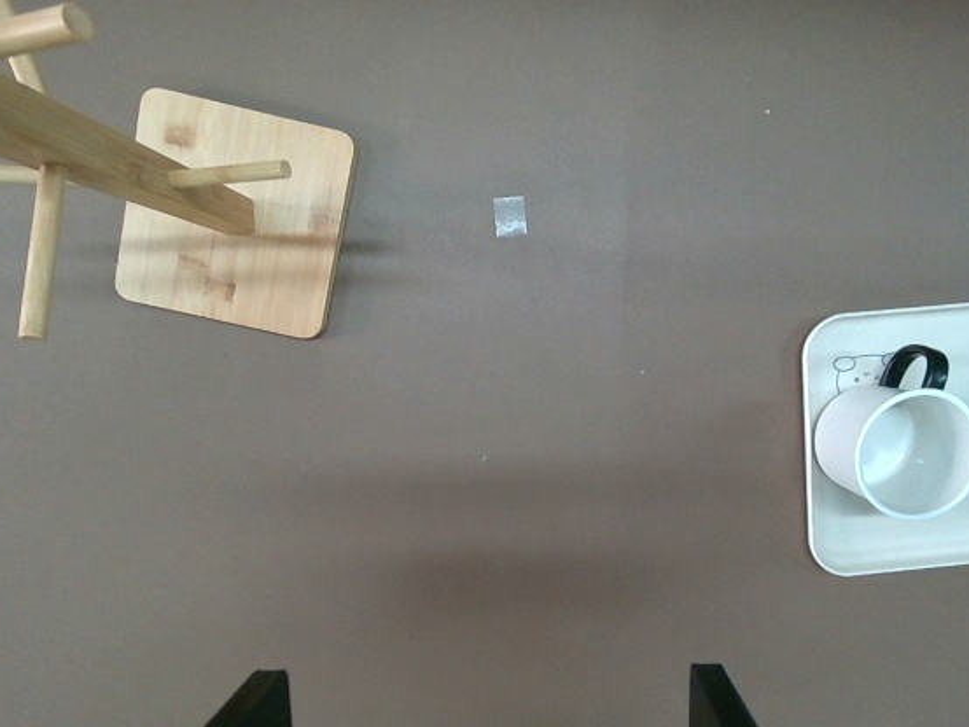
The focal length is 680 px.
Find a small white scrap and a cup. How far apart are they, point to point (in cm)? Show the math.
Small white scrap: pixel (509, 217), depth ≈ 53.0 cm
Cup: pixel (906, 450), depth ≈ 56.5 cm
Gap in the image plane ≈ 37.9 cm
Depth gap = 56.5 - 53.0 = 3.5 cm
Straight-line distance = sqrt(gap in the image plane^2 + depth gap^2) = sqrt(37.9^2 + 3.5^2) = 38.1 cm
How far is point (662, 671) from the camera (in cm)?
58.2
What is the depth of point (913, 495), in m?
0.53
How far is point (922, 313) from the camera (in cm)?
54.8
